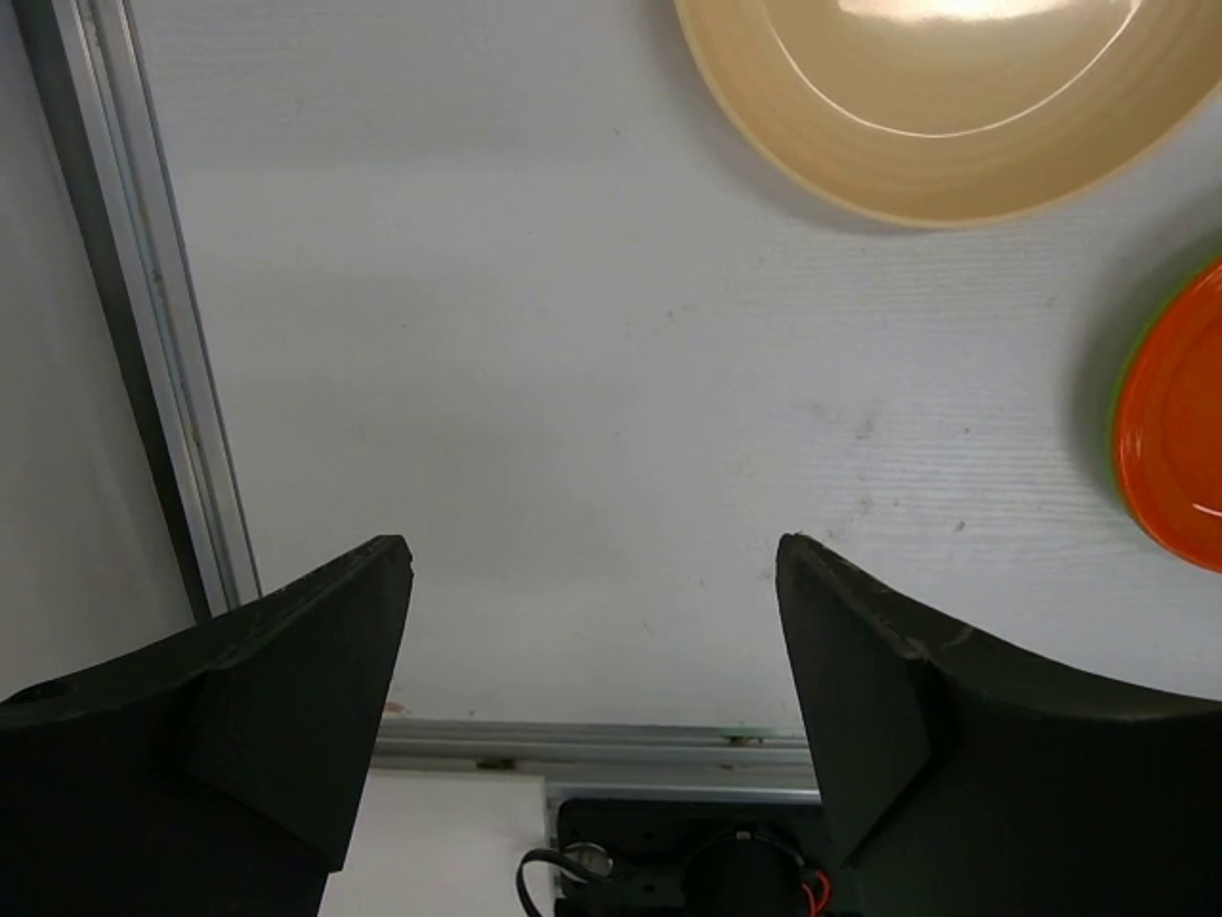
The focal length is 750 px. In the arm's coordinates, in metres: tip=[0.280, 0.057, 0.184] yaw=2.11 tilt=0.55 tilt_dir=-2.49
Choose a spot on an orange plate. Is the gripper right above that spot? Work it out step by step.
Orange plate: pixel (1180, 449)
Spot straight below the gripper: (631, 370)
Offset right in the image ≈ 0.221 m
Offset up in the image ≈ -0.028 m
Image right, in the arm's axes = (cos(yaw), sin(yaw)) = (cos(2.11), sin(2.11)) = (-0.513, 0.858)
Image up, in the arm's axes = (-sin(yaw), cos(yaw)) = (-0.858, -0.513)
Move = offset right × image right + offset up × image up = 0.221 × (-0.513, 0.858) + (-0.028) × (-0.858, -0.513) = (-0.089, 0.204) m
New position = tip + move = (0.280, 0.057) + (-0.089, 0.204) = (0.191, 0.261) m
Length of the move = √((-0.089)² + 0.204²) = 0.223 m
Lined up (within 0.02 m)? 0.223 ≥ 0.02, so no
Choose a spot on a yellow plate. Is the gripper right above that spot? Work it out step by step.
Yellow plate: pixel (917, 96)
Spot straight below the gripper: (631, 370)
Offset right in the image ≈ 0.101 m
Offset up in the image ≈ 0.100 m
Image right, in the arm's axes = (cos(yaw), sin(yaw)) = (cos(2.11), sin(2.11)) = (-0.513, 0.858)
Image up, in the arm's axes = (-sin(yaw), cos(yaw)) = (-0.858, -0.513)
Move = offset right × image right + offset up × image up = 0.101 × (-0.513, 0.858) + 0.100 × (-0.858, -0.513) = (-0.138, 0.035) m
New position = tip + move = (0.280, 0.057) + (-0.138, 0.035) = (0.142, 0.092) m
Length of the move = √((-0.138)² + 0.035²) = 0.142 m
Lined up (within 0.02 m)? 0.142 ≥ 0.02, so no
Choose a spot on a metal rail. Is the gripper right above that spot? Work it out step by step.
Metal rail: pixel (144, 325)
Spot straight below the gripper: (631, 370)
Offset right in the image ≈ -0.221 m
Offset up in the image ≈ 0.016 m
Image right, in the arm's axes = (cos(yaw), sin(yaw)) = (cos(2.11), sin(2.11)) = (-0.513, 0.858)
Image up, in the arm's axes = (-sin(yaw), cos(yaw)) = (-0.858, -0.513)
Move = offset right × image right + offset up × image up = -0.221 × (-0.513, 0.858) + 0.016 × (-0.858, -0.513) = (0.100, -0.198) m
New position = tip + move = (0.280, 0.057) + (0.100, -0.198) = (0.380, -0.141) m
Length of the move = √(0.100² + (-0.198)²) = 0.222 m
Lined up (within 0.02 m)? 0.222 ≥ 0.02, so no
